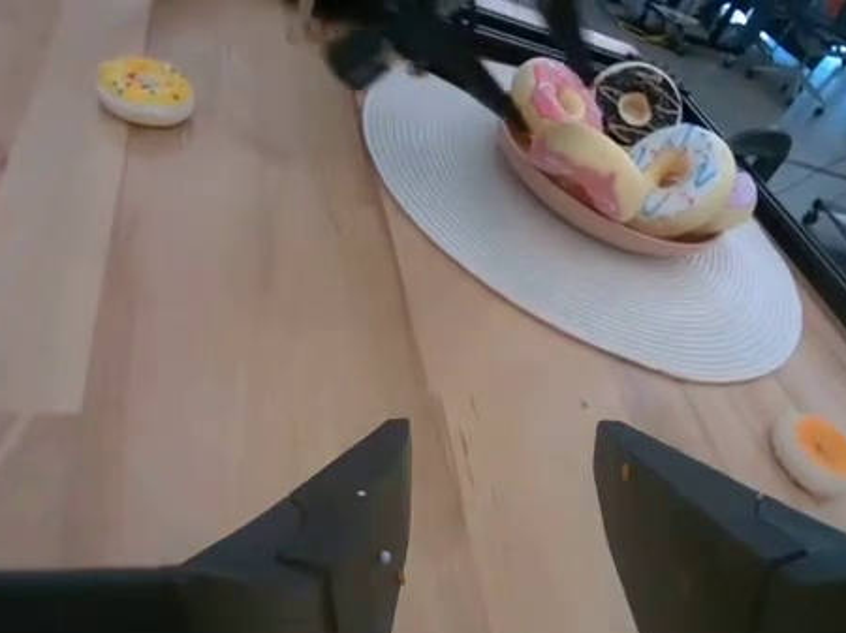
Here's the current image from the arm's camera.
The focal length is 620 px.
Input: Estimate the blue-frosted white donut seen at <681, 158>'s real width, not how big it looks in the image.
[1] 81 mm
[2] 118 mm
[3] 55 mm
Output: 3
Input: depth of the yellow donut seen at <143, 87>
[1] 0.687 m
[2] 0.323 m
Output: 2
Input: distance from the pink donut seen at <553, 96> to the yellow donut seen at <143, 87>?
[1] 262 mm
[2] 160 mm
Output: 1
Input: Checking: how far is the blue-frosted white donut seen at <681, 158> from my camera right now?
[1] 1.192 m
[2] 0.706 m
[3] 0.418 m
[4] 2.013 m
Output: 3
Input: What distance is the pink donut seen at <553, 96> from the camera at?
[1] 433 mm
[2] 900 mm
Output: 1
